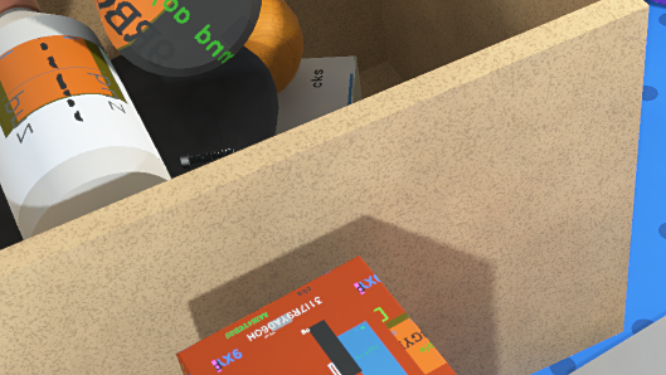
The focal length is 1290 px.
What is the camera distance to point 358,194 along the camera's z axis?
515 millimetres

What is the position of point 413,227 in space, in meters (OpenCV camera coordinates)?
(0.034, 0.017, 0.544)

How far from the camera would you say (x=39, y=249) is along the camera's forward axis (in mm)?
467

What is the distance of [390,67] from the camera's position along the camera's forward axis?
32.57 inches

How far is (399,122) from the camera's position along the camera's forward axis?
0.497 metres

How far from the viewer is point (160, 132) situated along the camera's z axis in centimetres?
62.3

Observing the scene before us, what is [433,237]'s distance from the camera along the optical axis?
0.554m

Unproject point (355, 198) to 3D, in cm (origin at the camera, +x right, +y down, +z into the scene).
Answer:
(0.9, 0.4, 51.6)

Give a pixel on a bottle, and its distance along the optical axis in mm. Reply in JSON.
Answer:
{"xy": [54, 115], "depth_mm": 524}

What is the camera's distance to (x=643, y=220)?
2.376 feet

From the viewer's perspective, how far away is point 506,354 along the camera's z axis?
643mm

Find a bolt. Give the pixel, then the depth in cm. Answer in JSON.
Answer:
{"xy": [204, 157], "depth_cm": 58.0}
